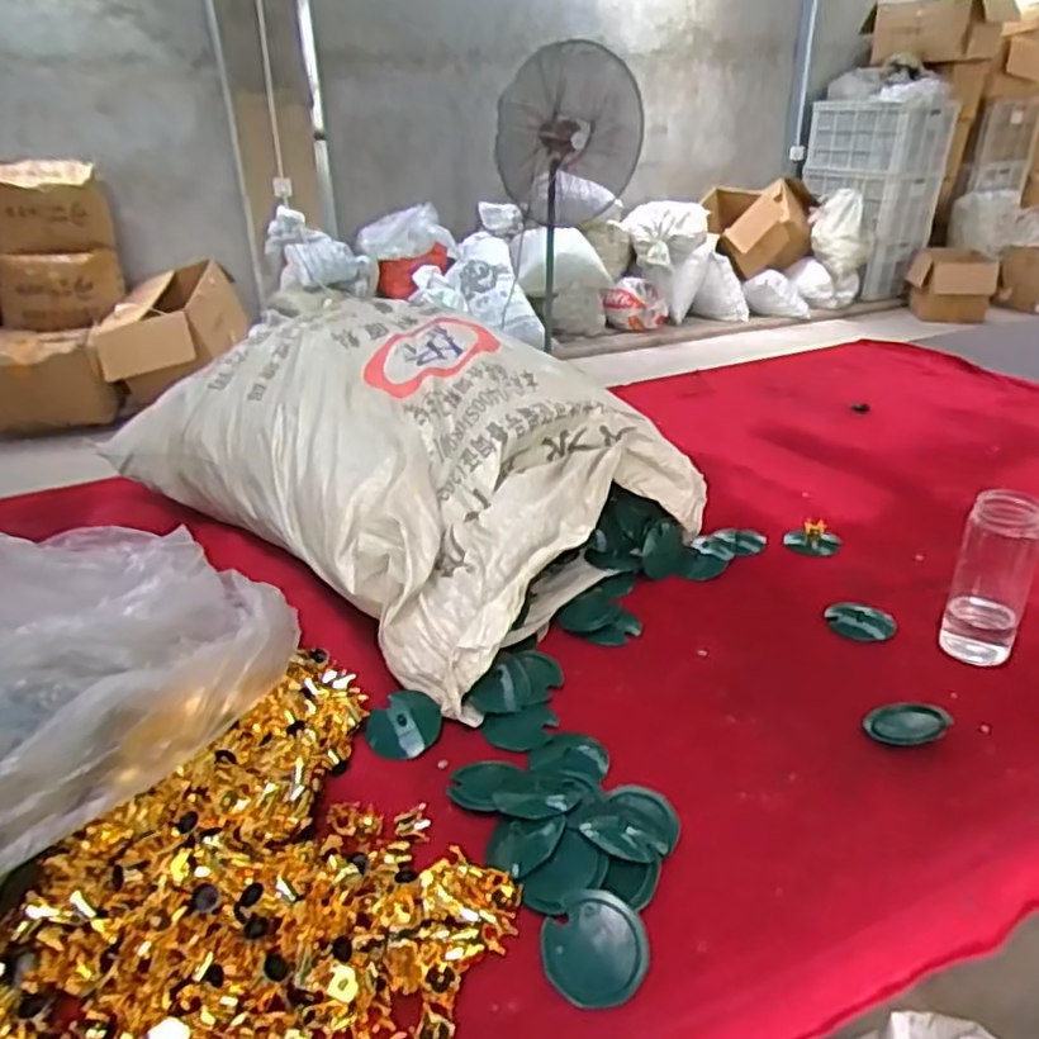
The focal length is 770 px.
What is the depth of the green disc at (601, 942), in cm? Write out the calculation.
Opposite edges: (595, 889), (595, 1010)
True size ≈ 8.8 cm
Size in pixels = 1010 - 889 = 121 px
Distance = focal length × true size / size in pixels = 770 × 8.8 / 121 = 56.0 cm
